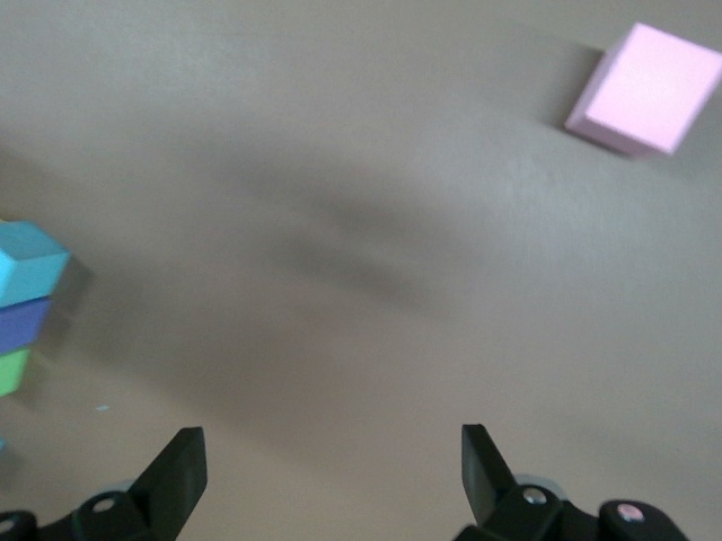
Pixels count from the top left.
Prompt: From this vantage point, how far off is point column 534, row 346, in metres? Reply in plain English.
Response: In camera coordinates, point column 534, row 346 has a depth of 0.377 metres.

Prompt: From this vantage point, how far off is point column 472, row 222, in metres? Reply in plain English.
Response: In camera coordinates, point column 472, row 222 has a depth of 0.370 metres.

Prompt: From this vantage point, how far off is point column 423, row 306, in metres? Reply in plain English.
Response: In camera coordinates, point column 423, row 306 has a depth of 0.392 metres.

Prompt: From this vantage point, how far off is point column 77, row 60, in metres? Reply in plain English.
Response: In camera coordinates, point column 77, row 60 has a depth of 0.421 metres.

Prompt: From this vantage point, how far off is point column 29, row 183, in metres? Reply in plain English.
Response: In camera coordinates, point column 29, row 183 has a depth of 0.457 metres.

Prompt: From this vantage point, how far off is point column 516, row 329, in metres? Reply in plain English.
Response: In camera coordinates, point column 516, row 329 has a depth of 0.378 metres.

